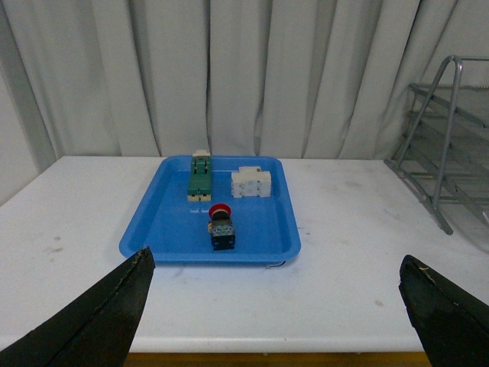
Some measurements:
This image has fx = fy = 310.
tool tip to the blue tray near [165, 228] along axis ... 336mm.
